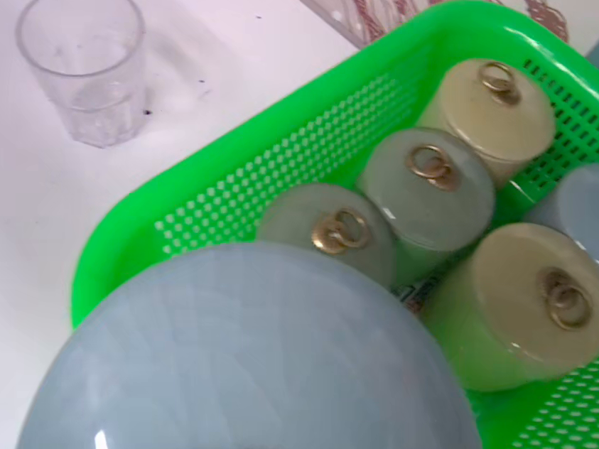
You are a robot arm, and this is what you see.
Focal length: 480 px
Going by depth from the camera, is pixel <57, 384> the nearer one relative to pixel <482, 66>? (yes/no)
yes
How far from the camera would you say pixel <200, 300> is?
8.1 cm
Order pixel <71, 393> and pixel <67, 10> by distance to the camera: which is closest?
pixel <71, 393>
